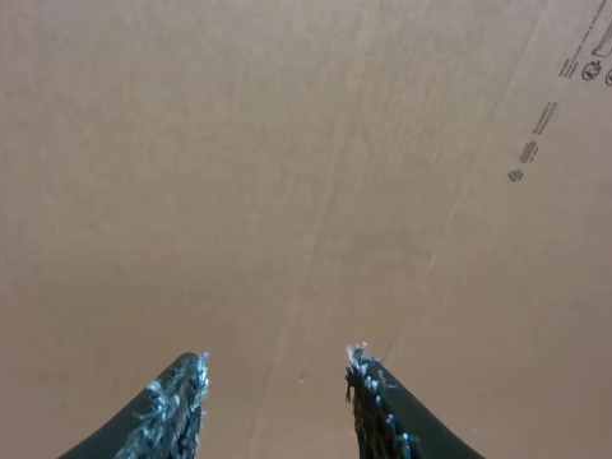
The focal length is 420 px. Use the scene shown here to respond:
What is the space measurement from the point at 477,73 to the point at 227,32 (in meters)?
0.202

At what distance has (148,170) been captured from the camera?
13.05 inches

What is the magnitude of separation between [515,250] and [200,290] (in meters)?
0.334

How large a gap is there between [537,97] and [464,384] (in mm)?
383

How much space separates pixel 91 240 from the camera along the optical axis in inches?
13.92

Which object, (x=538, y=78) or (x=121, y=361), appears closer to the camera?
(x=538, y=78)

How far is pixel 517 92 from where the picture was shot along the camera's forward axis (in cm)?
35.9

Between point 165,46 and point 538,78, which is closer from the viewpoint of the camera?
point 165,46

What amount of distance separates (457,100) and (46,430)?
565 mm

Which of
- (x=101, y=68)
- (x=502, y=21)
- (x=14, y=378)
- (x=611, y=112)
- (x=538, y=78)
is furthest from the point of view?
(x=14, y=378)

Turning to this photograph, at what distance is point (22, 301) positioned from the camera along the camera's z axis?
0.373m

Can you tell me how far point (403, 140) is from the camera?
1.187ft

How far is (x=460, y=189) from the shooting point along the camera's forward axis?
400 millimetres

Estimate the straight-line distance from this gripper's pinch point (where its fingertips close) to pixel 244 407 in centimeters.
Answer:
46.3

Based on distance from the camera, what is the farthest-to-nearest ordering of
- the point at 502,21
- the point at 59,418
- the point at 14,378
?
the point at 59,418 → the point at 14,378 → the point at 502,21

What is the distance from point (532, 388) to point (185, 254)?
530mm

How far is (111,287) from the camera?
0.383 m

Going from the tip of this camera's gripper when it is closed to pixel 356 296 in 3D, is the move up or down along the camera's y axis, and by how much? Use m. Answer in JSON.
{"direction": "down", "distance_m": 0.038}

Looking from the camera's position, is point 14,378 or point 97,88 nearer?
point 97,88

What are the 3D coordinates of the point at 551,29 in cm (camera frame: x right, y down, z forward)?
(19.4, -15.8, 33.6)

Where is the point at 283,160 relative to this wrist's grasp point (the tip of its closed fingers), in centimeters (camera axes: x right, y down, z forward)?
(-1.3, -9.2, 25.4)

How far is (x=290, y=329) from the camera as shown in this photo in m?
0.456

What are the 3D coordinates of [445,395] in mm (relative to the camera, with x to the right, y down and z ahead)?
(191, 229, 577)

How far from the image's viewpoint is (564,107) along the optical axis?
375 mm

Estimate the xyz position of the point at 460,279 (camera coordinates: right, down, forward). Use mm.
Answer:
(169, 55, 464)

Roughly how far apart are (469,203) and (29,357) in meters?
0.470

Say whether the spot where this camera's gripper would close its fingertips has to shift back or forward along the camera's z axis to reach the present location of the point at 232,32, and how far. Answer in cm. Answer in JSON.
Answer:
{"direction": "forward", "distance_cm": 19.6}
